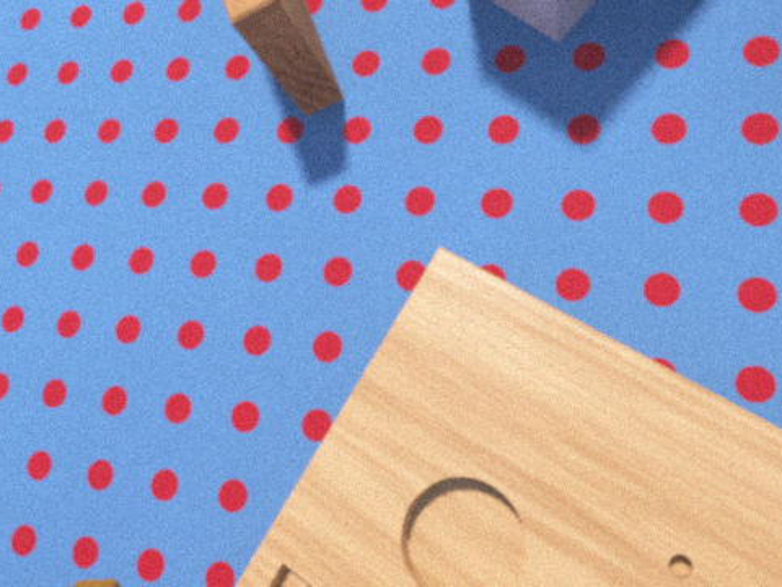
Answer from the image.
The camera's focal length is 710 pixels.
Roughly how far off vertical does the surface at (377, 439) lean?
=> 90°
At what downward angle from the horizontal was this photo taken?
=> 70°
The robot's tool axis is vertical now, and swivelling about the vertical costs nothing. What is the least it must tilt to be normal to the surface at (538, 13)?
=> 90°
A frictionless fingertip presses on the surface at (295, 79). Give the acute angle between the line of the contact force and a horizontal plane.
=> 0°
